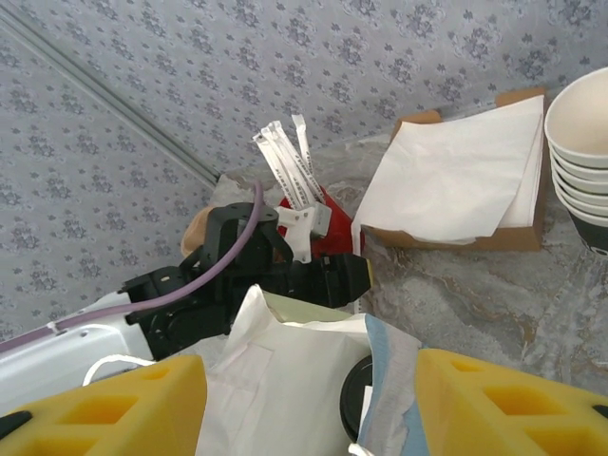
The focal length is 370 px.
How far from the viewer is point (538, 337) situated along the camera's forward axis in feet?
1.27

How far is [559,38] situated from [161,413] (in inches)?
24.50

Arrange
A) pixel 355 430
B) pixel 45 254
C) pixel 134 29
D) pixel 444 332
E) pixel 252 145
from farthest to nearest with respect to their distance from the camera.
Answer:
pixel 252 145, pixel 45 254, pixel 134 29, pixel 444 332, pixel 355 430

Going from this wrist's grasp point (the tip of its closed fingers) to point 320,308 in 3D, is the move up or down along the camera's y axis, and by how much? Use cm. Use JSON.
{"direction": "down", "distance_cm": 2.2}

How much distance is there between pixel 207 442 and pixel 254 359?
0.07 meters

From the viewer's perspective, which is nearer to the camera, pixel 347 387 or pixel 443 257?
pixel 347 387

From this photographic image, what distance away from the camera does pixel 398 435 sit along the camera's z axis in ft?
0.73

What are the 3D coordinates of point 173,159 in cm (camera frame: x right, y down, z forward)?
(-34.2, -18.0, 95.9)

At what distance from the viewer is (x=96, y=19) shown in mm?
666

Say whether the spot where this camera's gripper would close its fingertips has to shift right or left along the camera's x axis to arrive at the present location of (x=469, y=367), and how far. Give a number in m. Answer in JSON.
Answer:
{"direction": "right", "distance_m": 0.034}

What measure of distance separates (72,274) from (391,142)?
0.68 metres

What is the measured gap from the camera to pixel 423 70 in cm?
58.2

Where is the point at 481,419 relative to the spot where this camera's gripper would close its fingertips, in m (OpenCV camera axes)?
(0.028, -0.004, -0.033)

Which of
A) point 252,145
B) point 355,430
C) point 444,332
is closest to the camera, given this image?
point 355,430

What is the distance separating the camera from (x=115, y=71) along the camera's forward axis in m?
0.78

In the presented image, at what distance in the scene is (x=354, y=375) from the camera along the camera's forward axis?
1.167 ft

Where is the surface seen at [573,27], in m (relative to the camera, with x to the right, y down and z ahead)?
(0.343, -0.258, 0.470)

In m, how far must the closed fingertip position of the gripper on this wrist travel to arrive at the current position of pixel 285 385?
0.25

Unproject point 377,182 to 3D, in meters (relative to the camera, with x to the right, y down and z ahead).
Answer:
(0.107, -0.068, 0.552)

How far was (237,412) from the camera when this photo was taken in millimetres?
287

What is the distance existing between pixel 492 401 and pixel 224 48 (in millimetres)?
699

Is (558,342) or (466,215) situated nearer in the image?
(558,342)

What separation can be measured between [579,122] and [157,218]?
2.801 feet

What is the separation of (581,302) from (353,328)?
304mm

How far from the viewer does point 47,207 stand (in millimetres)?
730

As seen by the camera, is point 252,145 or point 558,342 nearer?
point 558,342

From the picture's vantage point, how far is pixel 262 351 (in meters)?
0.30
